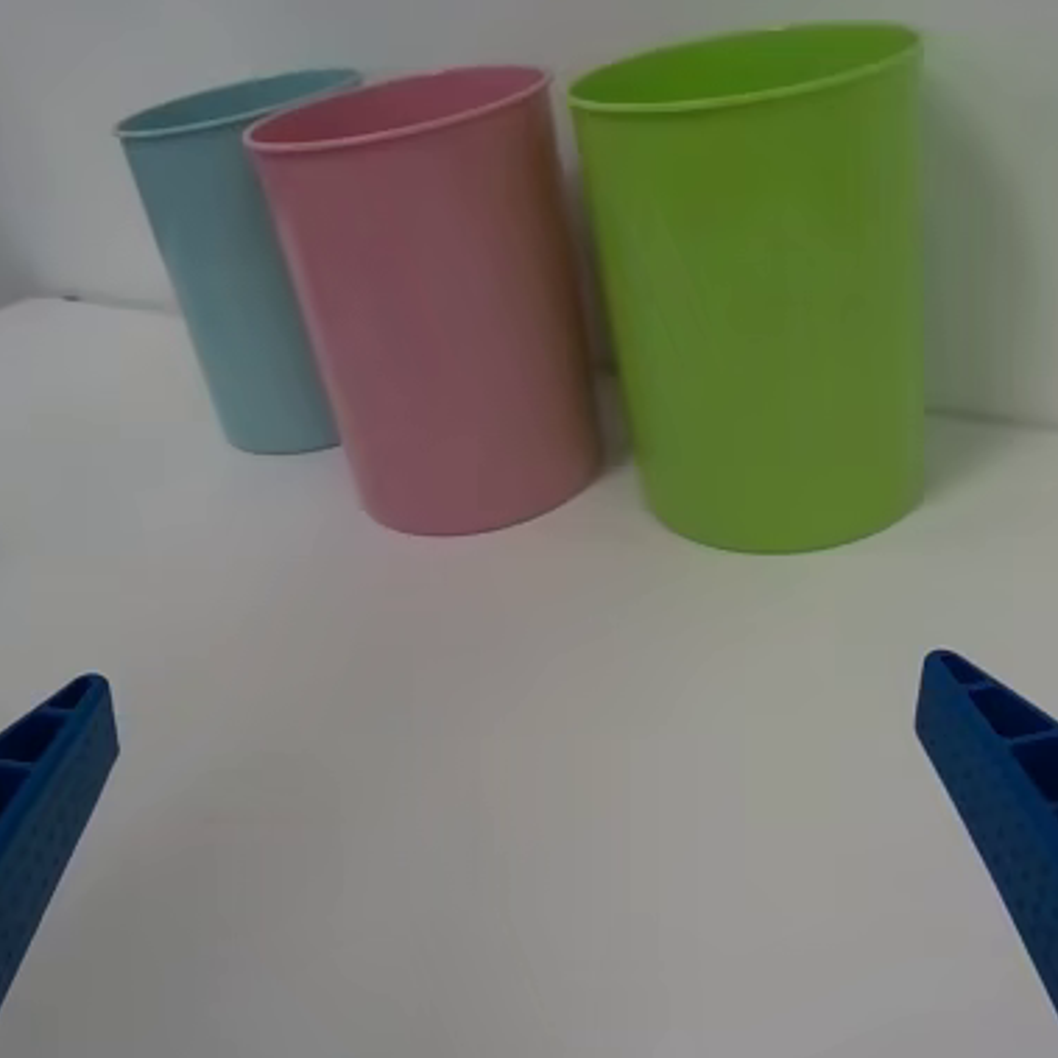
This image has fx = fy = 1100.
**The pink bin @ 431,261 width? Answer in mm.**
136 mm.

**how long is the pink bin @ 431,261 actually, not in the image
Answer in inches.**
10.4 in.

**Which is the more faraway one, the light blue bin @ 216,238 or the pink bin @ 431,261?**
The light blue bin.

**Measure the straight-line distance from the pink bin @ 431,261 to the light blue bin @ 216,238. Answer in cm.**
19.3 cm.

